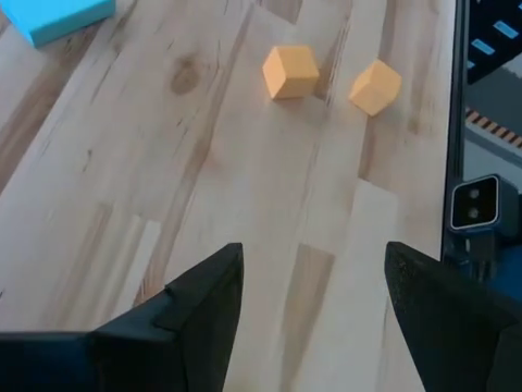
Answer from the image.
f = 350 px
how to center the jaws on the block located at (290, 70)? left or right, up or down, how much
I need it in meters. Number only. Positive means right and down. Answer: -0.008, -0.056
Give me the in-plane correction for aiming the gripper at the teal cube located at (44, 20). I need it in meters. Number only. Positive means right and down. Answer: -0.161, -0.086
How far away along the pointing direction is the block located at (290, 70) from the gripper fingertips, in meters? Number only. Answer: 0.182
Teleop check — nudging the hand 0.2 meters forward, would it still be short of the teal cube located at (44, 20)? Answer: no
